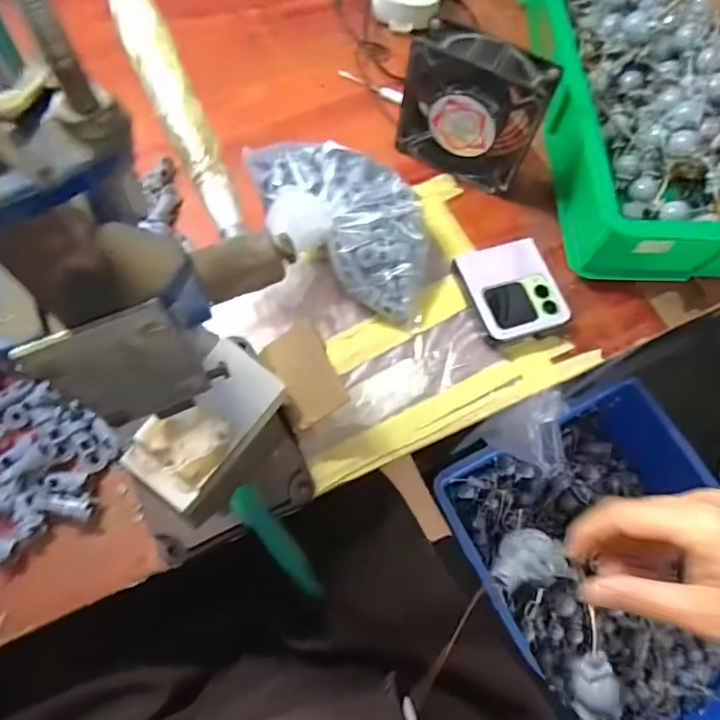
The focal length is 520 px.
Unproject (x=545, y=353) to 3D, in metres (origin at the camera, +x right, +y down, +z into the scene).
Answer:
(0.161, -0.006, 0.455)

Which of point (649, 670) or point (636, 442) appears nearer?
point (649, 670)

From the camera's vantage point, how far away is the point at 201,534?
0.352m

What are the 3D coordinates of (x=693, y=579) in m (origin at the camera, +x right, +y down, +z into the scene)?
(0.163, 0.107, 0.256)

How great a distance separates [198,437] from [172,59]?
22.7 cm

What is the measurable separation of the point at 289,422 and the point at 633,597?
0.237 meters

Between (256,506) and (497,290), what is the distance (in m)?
0.268

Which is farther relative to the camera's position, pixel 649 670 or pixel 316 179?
pixel 649 670

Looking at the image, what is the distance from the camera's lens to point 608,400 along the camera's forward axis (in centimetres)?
97.3

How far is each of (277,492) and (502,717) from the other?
0.235 meters

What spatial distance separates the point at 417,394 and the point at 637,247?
0.743ft

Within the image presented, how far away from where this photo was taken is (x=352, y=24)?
63.1cm

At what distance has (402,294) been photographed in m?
0.444

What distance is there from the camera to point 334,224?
1.410 feet

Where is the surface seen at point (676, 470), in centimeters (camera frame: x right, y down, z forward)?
(53.3, 18.6, 88.1)

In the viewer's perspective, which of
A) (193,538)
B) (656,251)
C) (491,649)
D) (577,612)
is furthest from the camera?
(577,612)

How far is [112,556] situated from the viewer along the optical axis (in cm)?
37.1

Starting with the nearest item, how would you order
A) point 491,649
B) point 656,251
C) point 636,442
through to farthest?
point 491,649
point 656,251
point 636,442

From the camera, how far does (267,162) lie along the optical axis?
1.542 feet

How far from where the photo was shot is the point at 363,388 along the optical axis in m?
0.430

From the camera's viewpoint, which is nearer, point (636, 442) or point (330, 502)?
point (330, 502)

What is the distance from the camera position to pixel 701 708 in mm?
854

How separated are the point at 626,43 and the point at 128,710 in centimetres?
74.5
